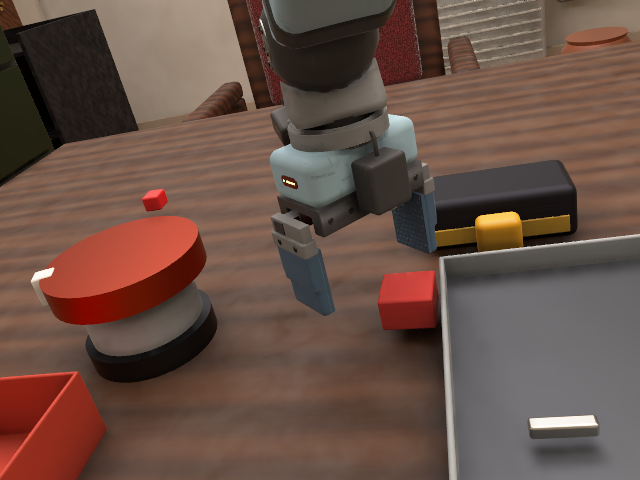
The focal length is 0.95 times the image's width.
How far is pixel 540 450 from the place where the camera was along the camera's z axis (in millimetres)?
326

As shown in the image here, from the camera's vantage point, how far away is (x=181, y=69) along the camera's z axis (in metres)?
4.403

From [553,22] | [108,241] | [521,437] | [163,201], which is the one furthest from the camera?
[553,22]

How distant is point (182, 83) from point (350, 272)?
13.753 feet

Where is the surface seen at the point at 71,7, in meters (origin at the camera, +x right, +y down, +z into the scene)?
(-1.759, -1.646, 4.303)

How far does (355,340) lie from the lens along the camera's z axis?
471 mm

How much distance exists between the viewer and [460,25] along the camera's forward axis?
12.158ft

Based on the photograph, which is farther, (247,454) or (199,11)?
(199,11)

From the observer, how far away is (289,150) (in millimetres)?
413

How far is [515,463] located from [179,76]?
445.7 cm

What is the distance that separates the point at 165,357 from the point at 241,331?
0.068 metres

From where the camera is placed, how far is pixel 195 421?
42.9cm

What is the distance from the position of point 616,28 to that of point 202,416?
3.160 m

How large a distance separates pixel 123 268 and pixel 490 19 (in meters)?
3.667

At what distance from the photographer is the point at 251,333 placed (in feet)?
1.677

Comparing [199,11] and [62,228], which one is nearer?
[62,228]

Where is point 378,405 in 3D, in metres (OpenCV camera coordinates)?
(0.039, 0.110, 0.403)

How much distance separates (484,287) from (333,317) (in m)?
0.124

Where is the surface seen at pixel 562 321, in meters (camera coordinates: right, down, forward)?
(0.166, 0.056, 0.415)

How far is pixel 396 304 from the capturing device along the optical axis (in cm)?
43.8

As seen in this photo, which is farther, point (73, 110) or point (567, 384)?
point (73, 110)

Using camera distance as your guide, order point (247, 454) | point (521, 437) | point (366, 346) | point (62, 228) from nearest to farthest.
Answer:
point (521, 437), point (247, 454), point (366, 346), point (62, 228)

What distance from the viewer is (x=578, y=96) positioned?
0.860 meters
